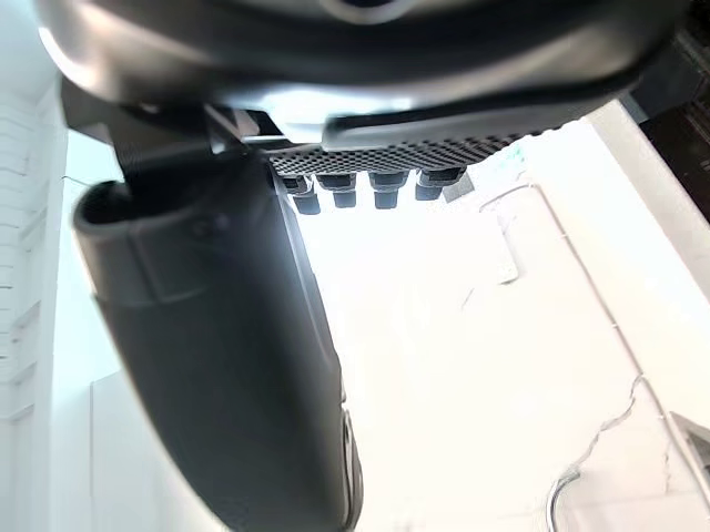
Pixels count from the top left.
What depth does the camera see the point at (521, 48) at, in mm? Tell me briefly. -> About 46 mm from the camera.
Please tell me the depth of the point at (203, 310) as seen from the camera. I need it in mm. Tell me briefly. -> 50 mm, roughly.
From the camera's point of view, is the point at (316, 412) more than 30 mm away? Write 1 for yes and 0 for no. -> 1
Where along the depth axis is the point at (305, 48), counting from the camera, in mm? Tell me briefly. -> Around 45 mm.
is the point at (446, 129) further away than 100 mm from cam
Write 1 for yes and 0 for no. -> 0
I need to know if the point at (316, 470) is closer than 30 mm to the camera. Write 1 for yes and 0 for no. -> 0
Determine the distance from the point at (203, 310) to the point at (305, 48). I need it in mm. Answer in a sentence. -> That's roughly 40 mm.
